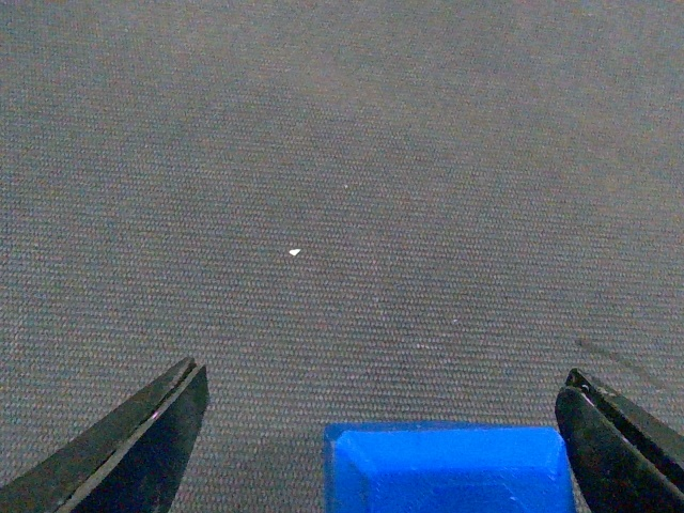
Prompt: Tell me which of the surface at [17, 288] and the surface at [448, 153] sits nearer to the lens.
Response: The surface at [17, 288]

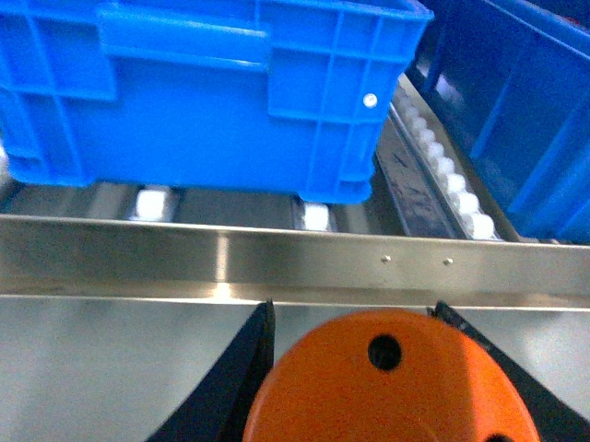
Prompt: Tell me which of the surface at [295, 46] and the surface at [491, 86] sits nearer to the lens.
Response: The surface at [295, 46]

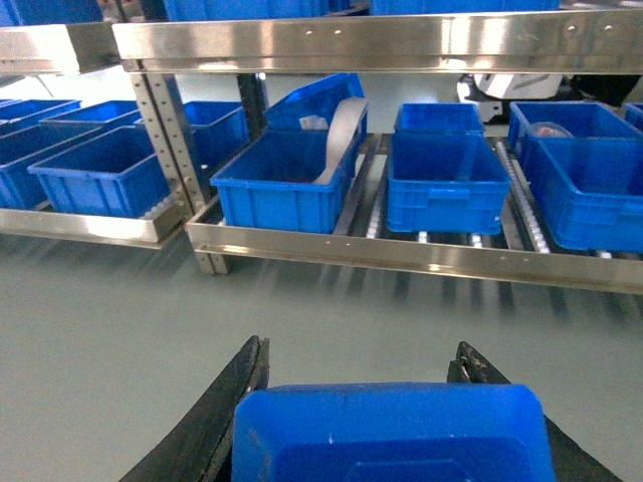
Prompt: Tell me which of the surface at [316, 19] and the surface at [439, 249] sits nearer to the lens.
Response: The surface at [316, 19]

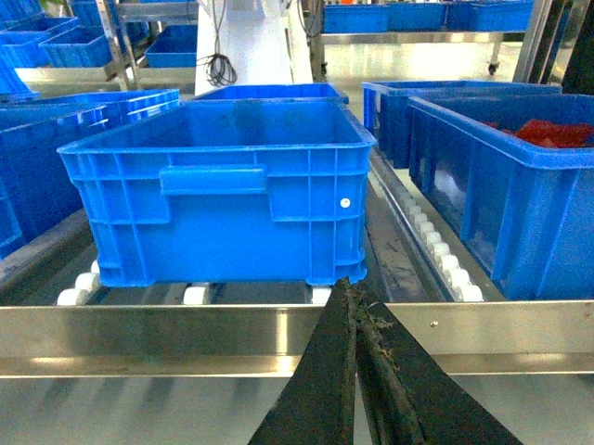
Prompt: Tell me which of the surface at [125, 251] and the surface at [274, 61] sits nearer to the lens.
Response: The surface at [125, 251]

